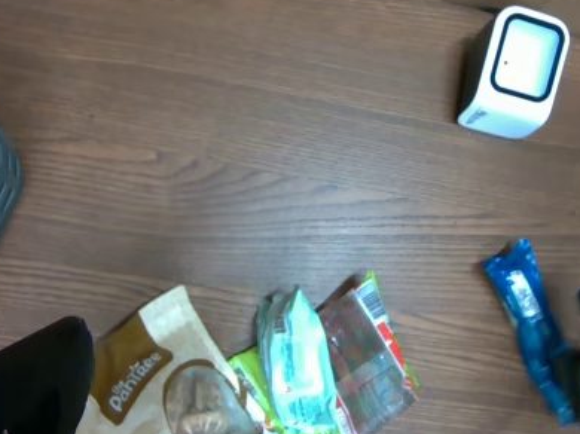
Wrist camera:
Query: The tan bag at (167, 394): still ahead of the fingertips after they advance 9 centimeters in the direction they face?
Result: Yes.
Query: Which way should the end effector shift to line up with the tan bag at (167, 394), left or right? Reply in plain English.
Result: That's left.
